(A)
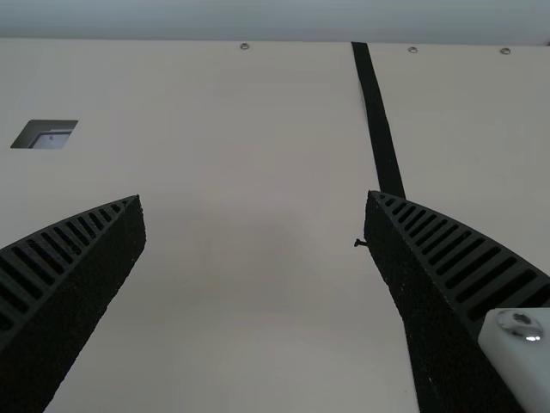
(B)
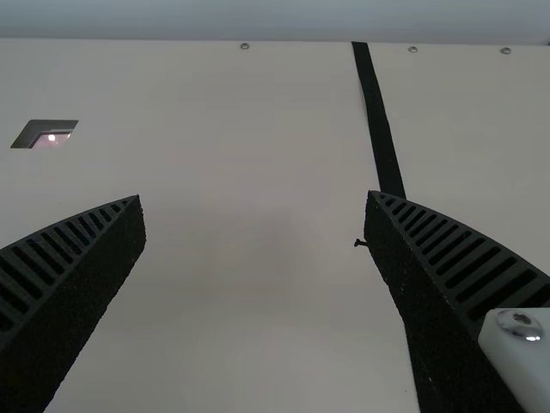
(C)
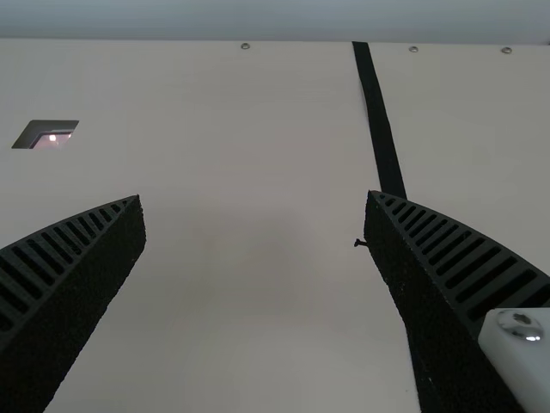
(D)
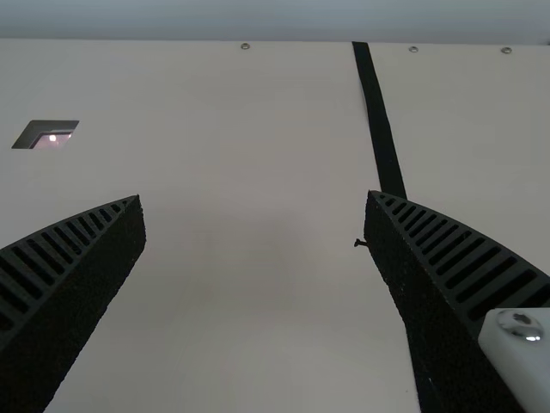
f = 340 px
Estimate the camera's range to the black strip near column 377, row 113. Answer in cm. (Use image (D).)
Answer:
41.7 centimeters
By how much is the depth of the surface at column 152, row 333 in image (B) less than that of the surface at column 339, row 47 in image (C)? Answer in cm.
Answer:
25.1 centimeters
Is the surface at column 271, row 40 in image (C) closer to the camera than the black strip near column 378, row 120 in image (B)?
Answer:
no
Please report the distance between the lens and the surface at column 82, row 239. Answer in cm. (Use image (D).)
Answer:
9.2 centimeters
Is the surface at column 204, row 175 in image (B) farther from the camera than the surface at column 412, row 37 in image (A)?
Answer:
no
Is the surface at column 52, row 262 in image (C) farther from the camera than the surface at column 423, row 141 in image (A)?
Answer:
no
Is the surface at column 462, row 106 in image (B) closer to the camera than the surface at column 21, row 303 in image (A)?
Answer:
no
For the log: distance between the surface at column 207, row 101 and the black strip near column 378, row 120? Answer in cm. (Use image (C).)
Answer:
21.7 centimeters
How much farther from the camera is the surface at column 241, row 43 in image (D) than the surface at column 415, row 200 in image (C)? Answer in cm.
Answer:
19.0 centimeters
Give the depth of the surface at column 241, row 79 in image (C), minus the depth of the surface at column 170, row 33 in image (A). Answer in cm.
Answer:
-9.9 centimeters
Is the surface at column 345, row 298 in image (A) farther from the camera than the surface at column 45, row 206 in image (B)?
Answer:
no
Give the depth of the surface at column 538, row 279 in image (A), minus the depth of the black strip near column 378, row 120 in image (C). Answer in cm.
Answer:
-33.7 centimeters
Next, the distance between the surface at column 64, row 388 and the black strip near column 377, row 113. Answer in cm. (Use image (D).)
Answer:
41.0 centimeters
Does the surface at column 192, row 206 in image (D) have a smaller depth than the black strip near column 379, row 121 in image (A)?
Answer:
yes
